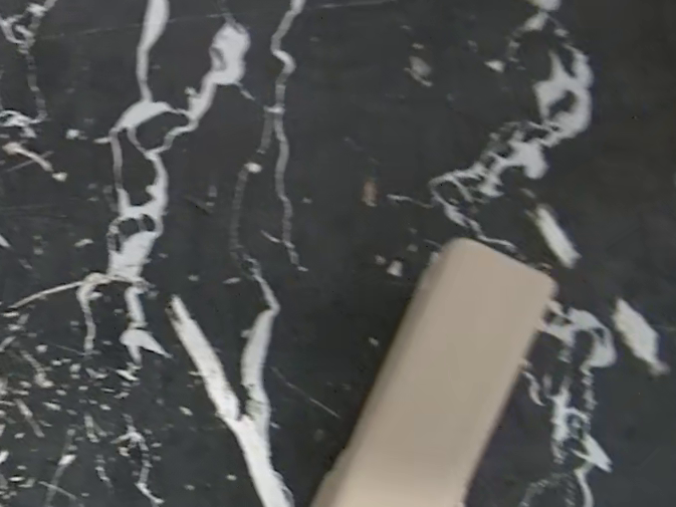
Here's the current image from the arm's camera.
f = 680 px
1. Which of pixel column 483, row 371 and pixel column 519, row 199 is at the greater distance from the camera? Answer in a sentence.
It would be pixel column 519, row 199.
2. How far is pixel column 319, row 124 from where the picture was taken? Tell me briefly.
About 9.1 in.
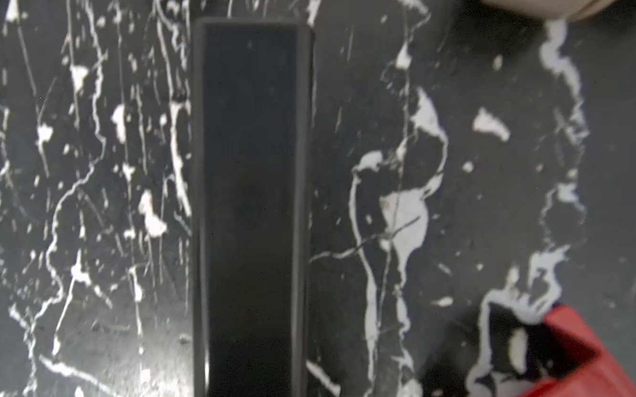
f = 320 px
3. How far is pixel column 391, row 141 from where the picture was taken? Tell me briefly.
About 4.2 in.
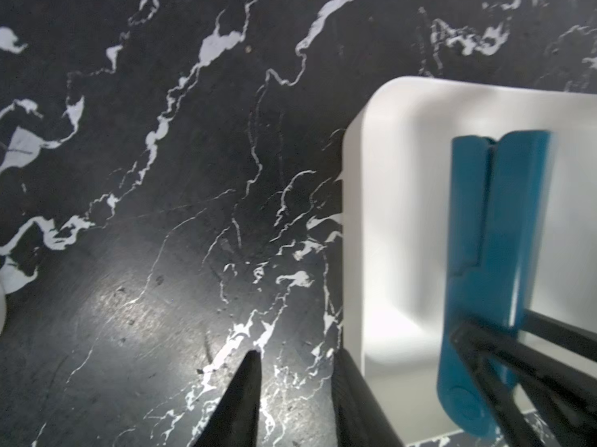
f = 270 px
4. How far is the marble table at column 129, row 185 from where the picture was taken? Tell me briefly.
About 5.8 in.
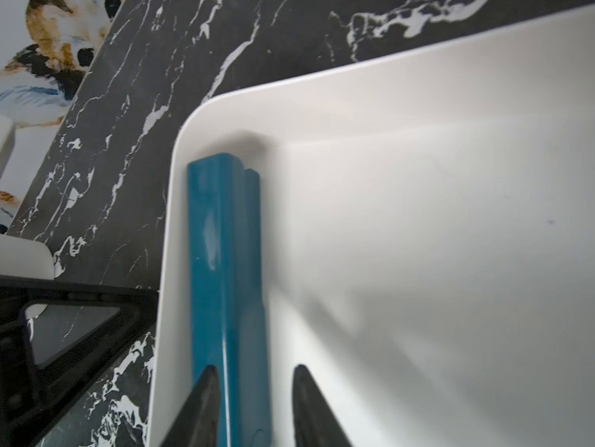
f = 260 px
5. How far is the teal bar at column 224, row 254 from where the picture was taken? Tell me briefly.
About 4.5 in.
